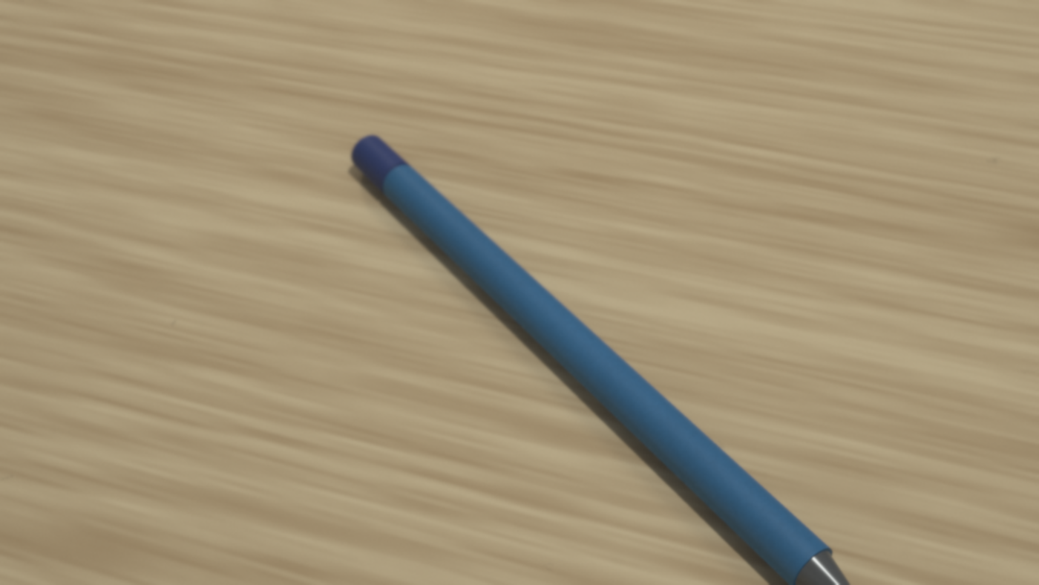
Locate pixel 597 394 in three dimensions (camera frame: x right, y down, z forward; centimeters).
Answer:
(1.3, 1.7, 19.6)

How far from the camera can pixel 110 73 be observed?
0.279 m

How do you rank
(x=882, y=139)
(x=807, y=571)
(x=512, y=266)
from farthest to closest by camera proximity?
1. (x=882, y=139)
2. (x=512, y=266)
3. (x=807, y=571)

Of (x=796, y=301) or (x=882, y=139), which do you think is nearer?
(x=796, y=301)

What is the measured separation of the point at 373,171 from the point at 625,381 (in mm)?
76

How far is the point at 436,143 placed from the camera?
25.5 centimetres

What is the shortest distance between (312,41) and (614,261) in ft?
0.348

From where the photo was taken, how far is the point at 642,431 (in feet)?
0.618

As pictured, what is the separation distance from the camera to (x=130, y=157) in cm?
25.5

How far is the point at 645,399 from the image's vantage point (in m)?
0.190

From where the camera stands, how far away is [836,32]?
0.284 meters

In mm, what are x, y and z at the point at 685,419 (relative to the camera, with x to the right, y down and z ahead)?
(26, 20, 187)

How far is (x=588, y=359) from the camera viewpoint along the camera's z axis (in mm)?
197

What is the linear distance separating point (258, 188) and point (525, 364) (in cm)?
7.5

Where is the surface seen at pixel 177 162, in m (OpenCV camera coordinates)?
(-0.072, -0.027, 0.253)

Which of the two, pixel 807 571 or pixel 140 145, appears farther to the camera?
pixel 140 145

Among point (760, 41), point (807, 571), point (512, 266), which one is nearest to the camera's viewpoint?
point (807, 571)

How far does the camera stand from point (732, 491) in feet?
0.579

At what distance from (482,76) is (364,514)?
0.124m

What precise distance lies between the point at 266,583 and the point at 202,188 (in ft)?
0.324

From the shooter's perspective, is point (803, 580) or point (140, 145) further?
point (140, 145)

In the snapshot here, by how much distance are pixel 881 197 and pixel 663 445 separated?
0.084 m

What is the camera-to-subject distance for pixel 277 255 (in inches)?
9.05
